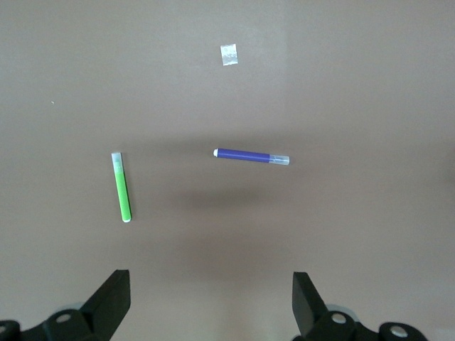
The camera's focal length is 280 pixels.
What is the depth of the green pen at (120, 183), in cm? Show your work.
Physical span ≈ 13.1 cm
Edges: (116, 153), (127, 221)
Span in pixels = √((127 - 116)² + (221 - 153)²) = 69 px
Distance from the camera = focal length · physical span / span in pixels = 280 · 13.1 / 69 = 53.2 cm
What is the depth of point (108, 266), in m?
0.55
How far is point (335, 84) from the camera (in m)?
0.45
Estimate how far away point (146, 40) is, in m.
0.43
